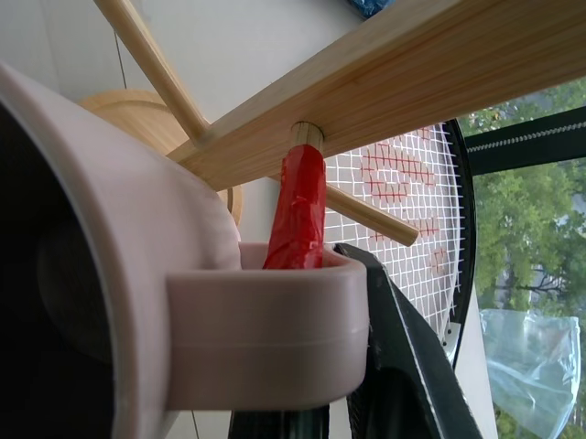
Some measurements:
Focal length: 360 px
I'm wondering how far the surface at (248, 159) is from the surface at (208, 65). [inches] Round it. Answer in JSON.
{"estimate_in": 7}
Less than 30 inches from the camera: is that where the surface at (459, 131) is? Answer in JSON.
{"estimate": true}
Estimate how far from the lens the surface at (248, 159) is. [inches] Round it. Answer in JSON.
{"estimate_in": 5}
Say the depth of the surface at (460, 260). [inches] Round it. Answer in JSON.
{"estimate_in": 15}
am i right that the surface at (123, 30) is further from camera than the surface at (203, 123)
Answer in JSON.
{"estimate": false}
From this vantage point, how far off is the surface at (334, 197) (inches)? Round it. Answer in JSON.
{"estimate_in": 6}
